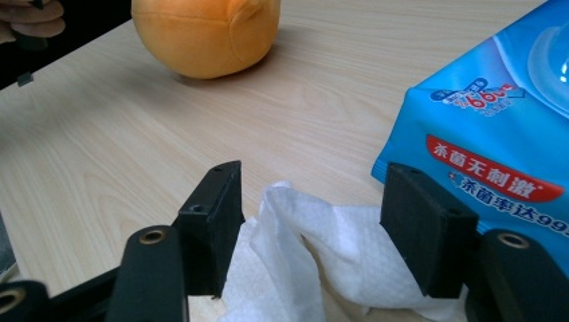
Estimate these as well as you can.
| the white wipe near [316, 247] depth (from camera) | 141 millimetres |
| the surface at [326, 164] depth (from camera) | 200 millimetres |
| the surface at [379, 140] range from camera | 203 millimetres |
